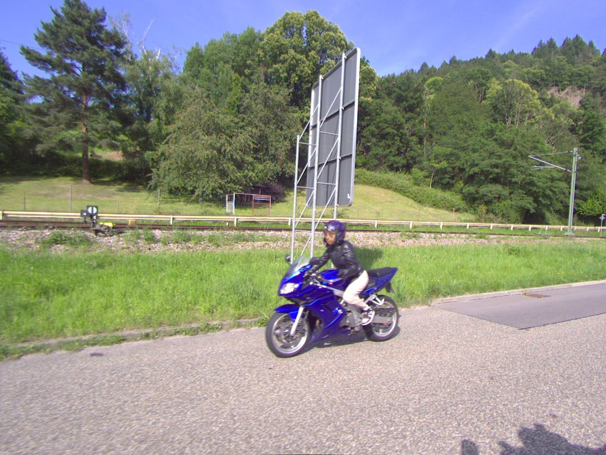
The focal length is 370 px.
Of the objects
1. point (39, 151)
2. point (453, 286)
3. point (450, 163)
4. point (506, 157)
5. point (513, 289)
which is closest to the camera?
point (453, 286)

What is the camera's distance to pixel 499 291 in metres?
9.00

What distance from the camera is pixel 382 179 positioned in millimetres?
58108

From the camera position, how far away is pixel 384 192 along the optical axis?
53934 mm

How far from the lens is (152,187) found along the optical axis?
41389 mm

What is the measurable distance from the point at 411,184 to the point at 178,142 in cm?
3511

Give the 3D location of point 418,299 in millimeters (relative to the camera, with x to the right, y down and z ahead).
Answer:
(1586, 949, 5063)

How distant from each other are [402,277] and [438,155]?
55802mm

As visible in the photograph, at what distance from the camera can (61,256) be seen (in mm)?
8333

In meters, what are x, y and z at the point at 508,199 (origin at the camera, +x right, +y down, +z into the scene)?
(26.46, -3.50, 47.55)

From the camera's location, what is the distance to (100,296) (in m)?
5.92

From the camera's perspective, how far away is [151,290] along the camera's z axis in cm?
635

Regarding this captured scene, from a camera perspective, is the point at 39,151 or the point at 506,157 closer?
the point at 39,151

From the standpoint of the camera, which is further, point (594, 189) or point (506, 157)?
point (594, 189)

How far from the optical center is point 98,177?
4123 centimetres

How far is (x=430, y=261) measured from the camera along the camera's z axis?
454 inches

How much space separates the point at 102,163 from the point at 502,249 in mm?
42406

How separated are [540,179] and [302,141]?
48468 mm

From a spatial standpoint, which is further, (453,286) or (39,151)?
(39,151)

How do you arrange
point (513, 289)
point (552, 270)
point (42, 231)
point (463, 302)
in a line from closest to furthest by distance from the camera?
point (463, 302)
point (513, 289)
point (42, 231)
point (552, 270)

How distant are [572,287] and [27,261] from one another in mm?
13107

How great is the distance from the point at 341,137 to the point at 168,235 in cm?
733

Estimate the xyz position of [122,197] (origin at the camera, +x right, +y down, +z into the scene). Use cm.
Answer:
(-1663, -263, 3484)
